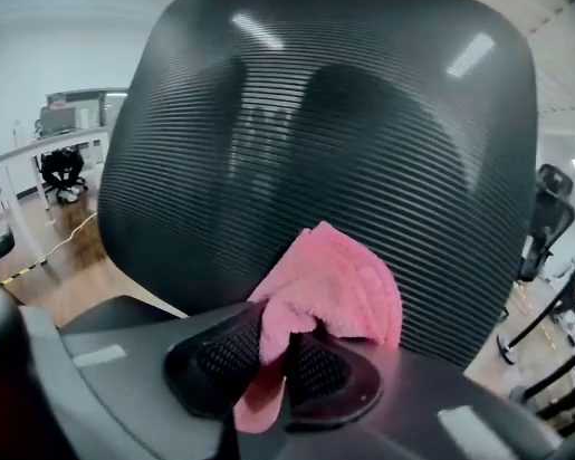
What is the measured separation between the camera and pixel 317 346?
0.074m

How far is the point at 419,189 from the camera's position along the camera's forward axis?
3.29 inches

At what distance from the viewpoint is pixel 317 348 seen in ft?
0.241

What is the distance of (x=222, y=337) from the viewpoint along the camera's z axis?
6.3 cm

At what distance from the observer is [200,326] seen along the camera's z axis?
0.065 m
